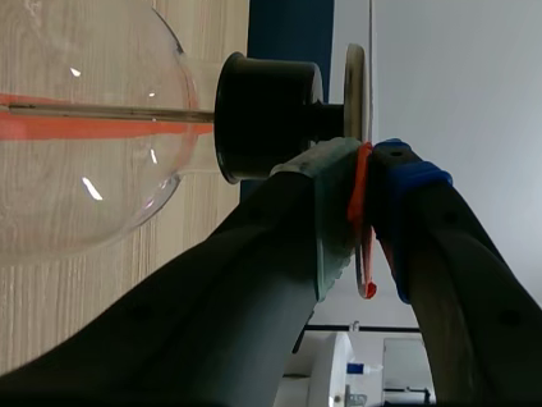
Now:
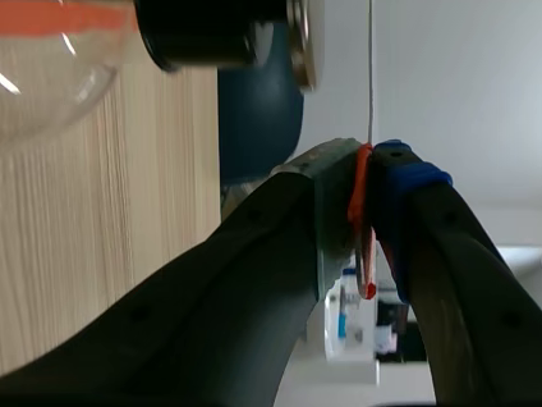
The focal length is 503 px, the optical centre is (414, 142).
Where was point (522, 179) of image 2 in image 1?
[534, 271]
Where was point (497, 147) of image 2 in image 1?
[508, 238]
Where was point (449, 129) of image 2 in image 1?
hidden
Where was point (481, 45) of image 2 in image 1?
[491, 137]
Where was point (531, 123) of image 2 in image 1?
[541, 214]
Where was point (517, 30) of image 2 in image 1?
[525, 122]
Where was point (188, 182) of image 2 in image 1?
hidden
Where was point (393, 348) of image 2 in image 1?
out of view
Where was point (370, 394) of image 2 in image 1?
out of view
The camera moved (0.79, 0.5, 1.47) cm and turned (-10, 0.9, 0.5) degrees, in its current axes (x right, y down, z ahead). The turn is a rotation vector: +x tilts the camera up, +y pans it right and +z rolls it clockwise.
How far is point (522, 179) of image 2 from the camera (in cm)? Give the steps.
Same point in image 1: (534, 271)
Lens distortion: small
Without the rotation = (534, 271) rotated by (10, -0.9, -0.5) degrees = (523, 179)
Disparity in x = 523 - 522 = 1 px, too small to triangulate
Depth ~ 232.5 cm
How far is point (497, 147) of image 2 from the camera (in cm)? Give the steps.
Same point in image 1: (508, 238)
Lens distortion: small
Without the rotation = (508, 238) rotated by (10, -0.9, -0.5) degrees = (499, 148)
Disparity in x = 499 - 497 = 2 px, too small to triangulate
Depth ~ 204.0 cm
